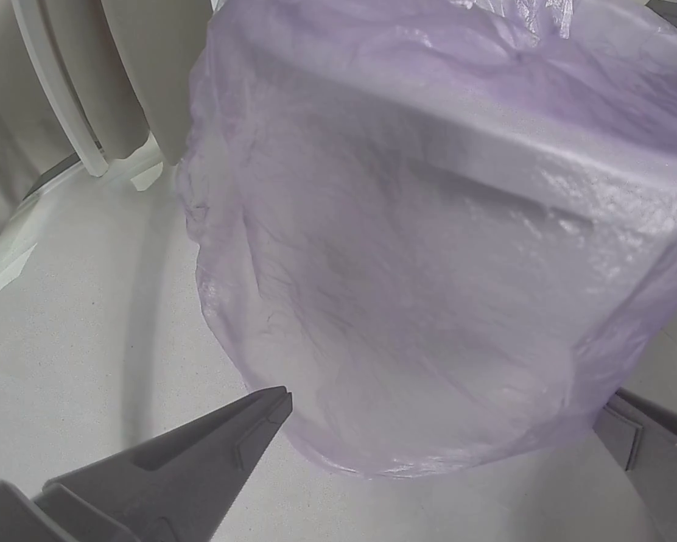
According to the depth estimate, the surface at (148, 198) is 0.400 m from the camera.
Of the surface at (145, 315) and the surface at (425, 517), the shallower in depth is the surface at (425, 517).
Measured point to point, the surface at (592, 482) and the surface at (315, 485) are 0.217 m apart.
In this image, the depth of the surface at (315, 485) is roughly 0.215 m.
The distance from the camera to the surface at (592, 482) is 0.175 m.
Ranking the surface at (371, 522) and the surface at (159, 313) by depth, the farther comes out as the surface at (159, 313).
